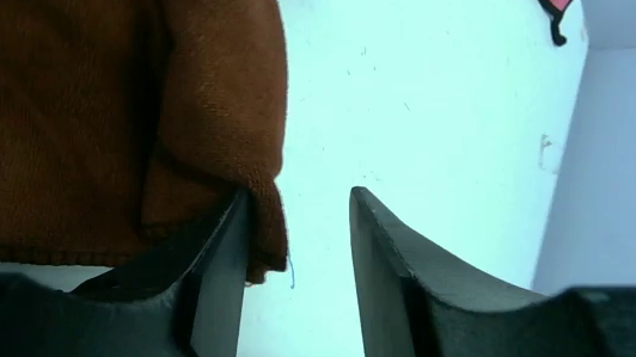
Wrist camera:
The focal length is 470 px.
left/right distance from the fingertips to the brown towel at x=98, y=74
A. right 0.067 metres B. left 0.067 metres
B.
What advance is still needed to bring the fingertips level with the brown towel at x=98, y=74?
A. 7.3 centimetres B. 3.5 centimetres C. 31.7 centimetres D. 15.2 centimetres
B.
